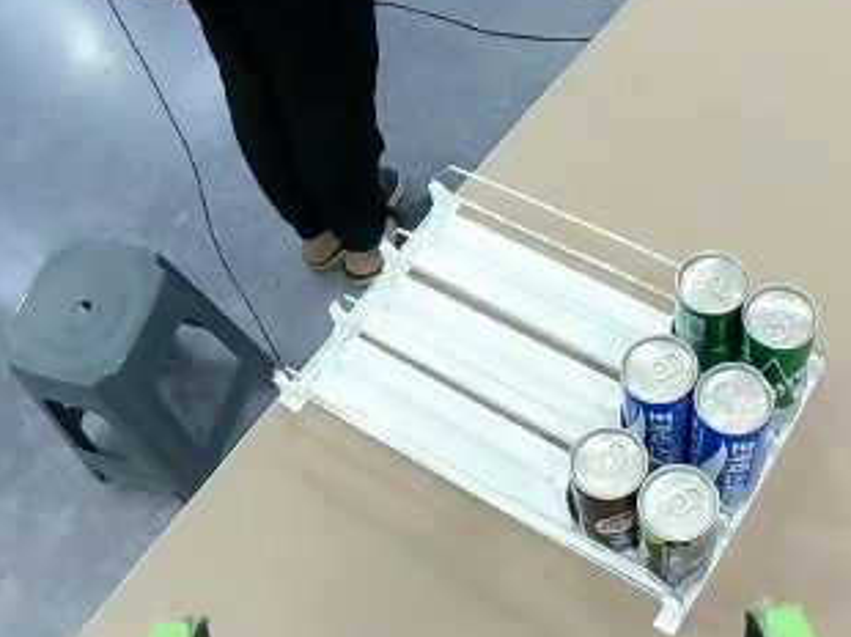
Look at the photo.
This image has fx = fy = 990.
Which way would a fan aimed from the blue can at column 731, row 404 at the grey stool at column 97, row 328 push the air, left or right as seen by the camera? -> Left.
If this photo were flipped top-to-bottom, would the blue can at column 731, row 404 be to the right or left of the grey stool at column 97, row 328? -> Right.
